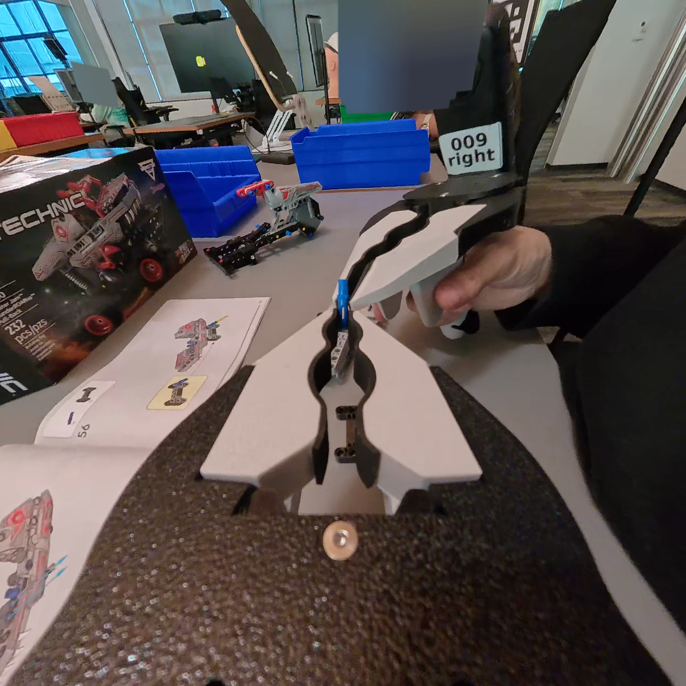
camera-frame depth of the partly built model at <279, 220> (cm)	42.2
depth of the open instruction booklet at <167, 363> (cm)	26.4
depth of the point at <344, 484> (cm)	17.7
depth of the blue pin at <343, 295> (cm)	13.9
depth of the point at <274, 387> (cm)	8.8
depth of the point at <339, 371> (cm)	23.3
